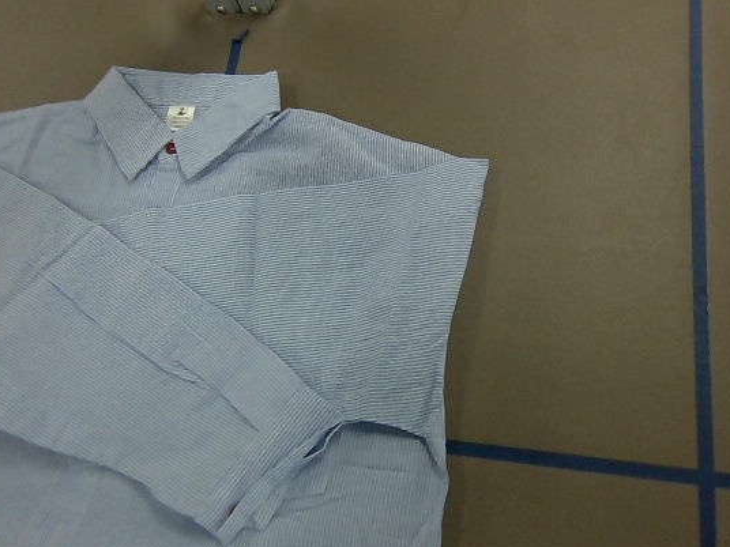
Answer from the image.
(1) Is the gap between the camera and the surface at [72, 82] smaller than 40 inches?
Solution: Yes
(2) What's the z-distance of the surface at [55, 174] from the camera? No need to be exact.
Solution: Roughly 23 inches
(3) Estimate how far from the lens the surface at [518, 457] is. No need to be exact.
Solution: Roughly 17 inches
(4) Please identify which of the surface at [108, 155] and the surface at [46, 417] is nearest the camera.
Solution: The surface at [46, 417]
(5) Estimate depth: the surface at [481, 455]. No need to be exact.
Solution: Roughly 17 inches
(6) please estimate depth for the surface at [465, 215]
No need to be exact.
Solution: Roughly 19 inches
